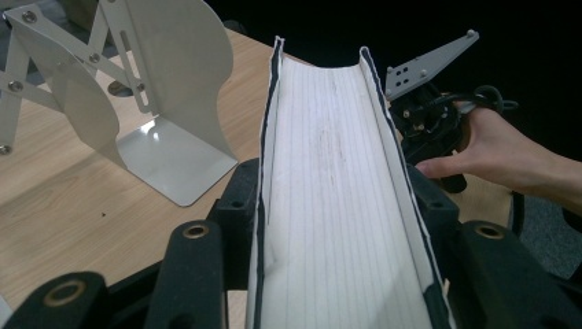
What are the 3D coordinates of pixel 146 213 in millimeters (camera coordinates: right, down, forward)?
(-142, 49, 292)

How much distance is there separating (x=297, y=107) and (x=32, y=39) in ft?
0.759

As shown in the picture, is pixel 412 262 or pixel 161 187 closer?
pixel 412 262

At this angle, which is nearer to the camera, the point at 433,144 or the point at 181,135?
the point at 433,144

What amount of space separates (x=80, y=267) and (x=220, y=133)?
0.180 meters

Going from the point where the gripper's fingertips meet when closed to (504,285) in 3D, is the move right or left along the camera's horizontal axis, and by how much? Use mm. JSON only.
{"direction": "right", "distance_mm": 27}

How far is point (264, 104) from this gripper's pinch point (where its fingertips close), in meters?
0.336

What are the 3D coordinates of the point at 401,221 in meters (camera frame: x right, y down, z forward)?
(0.029, 0.015, 0.078)

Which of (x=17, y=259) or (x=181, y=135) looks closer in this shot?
(x=17, y=259)

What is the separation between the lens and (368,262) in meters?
0.071

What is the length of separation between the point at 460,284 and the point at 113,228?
296 mm

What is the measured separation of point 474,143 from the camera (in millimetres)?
268

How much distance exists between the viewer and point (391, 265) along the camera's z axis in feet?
0.230

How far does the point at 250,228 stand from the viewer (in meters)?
0.075

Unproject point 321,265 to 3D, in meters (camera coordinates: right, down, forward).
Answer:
(0.008, 0.024, 0.071)

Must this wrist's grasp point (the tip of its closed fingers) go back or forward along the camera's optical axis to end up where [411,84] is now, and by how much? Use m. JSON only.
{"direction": "forward", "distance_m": 0.152}

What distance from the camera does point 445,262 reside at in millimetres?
73

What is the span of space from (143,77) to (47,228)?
0.182 m

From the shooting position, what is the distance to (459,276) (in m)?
0.067

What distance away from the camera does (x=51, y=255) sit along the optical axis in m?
0.254

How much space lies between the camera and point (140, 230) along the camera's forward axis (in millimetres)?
279

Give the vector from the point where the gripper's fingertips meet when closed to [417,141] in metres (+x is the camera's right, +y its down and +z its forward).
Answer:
(0.114, -0.028, 0.176)

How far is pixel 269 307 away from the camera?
0.209 ft

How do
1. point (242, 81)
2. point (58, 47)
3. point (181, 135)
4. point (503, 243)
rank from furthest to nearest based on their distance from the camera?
point (242, 81) > point (181, 135) > point (58, 47) > point (503, 243)

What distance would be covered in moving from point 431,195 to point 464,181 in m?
0.308

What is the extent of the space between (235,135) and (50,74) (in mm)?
192

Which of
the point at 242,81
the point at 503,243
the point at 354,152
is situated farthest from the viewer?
the point at 242,81
